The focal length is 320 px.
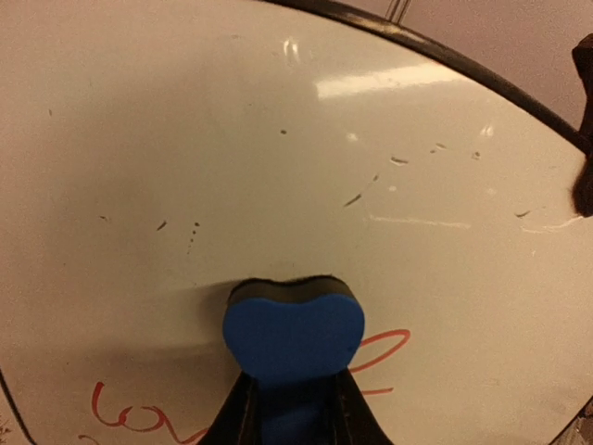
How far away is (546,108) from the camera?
7.9 cm

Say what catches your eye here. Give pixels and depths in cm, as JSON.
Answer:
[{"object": "eraser", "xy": [293, 336], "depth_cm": 7.8}, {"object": "handwriting", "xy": [130, 419], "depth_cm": 11.8}, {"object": "whiteboard", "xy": [232, 139], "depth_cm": 8.1}]

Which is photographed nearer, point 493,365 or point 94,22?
point 94,22

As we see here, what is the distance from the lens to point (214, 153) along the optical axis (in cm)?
8.2

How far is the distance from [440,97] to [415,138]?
0.014 m

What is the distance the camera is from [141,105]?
0.252 ft

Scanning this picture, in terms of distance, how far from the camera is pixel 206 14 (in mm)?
70

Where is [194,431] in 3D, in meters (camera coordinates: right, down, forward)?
(-0.047, 0.100, 0.120)

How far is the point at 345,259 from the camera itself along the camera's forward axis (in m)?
0.093

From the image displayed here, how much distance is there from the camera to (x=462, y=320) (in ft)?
0.341

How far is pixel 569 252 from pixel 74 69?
19.1cm

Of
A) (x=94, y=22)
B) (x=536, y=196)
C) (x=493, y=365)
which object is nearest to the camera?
(x=94, y=22)

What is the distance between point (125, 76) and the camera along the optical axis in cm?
7.4

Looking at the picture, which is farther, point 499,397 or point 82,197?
point 499,397

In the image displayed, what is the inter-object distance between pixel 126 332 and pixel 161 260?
37mm

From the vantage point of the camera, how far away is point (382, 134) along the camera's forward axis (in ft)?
0.269

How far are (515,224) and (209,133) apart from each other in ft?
0.339

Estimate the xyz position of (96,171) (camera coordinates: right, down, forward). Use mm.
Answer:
(-59, -14, 82)
